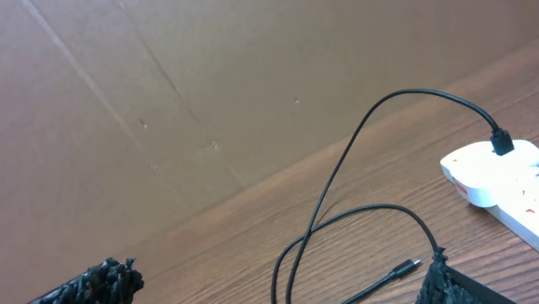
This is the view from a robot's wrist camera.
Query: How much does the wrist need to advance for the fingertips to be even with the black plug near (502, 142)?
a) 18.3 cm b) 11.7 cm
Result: a)
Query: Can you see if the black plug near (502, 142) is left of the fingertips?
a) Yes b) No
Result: b)
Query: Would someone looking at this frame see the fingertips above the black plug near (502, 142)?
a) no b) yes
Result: a)
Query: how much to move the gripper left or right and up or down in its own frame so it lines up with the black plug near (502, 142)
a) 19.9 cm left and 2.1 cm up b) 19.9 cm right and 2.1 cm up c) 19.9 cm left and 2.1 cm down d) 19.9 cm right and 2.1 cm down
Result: d)
